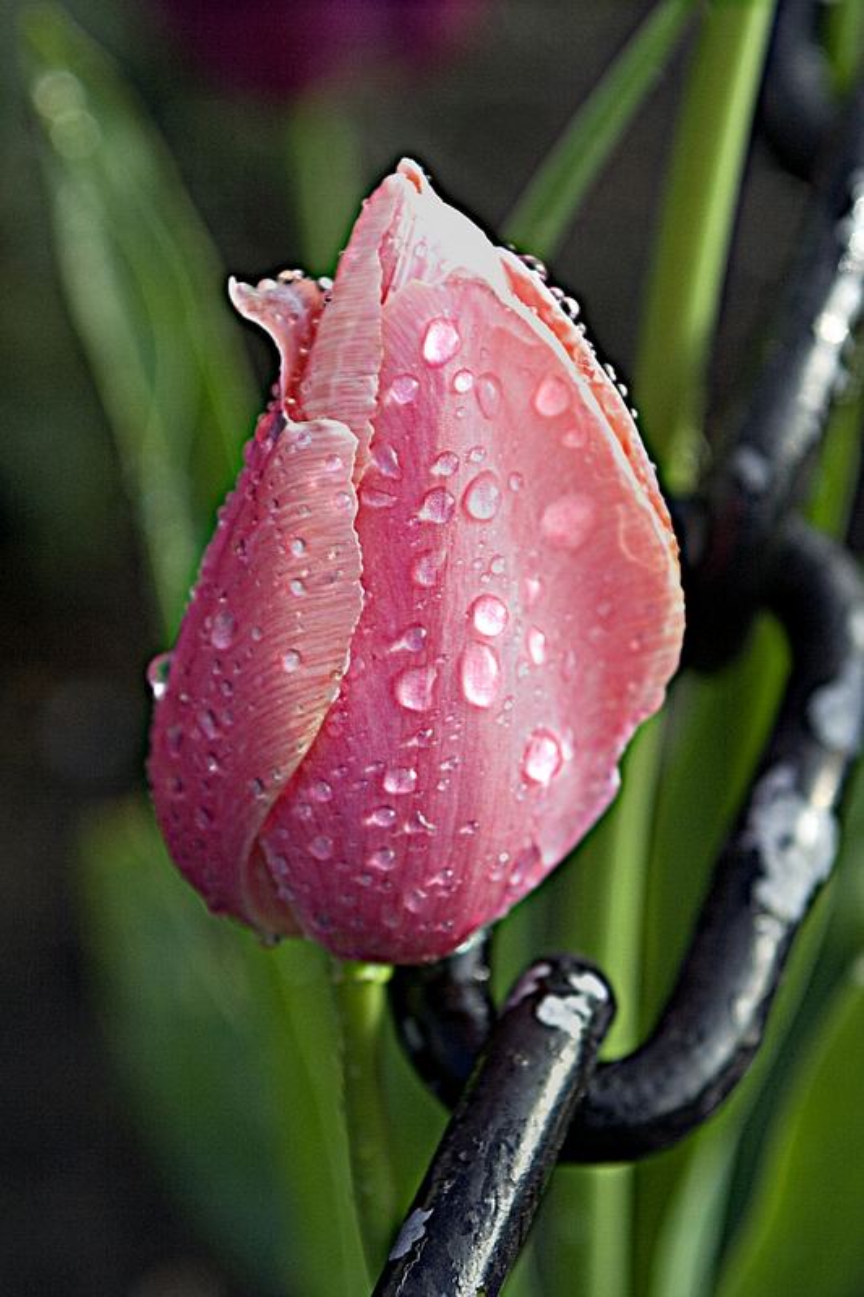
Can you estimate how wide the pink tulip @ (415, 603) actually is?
36 millimeters

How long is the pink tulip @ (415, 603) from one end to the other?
56 millimeters

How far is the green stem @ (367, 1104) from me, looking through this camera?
218 millimeters

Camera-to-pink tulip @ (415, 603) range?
189 millimeters

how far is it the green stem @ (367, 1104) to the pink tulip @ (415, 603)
52 millimeters

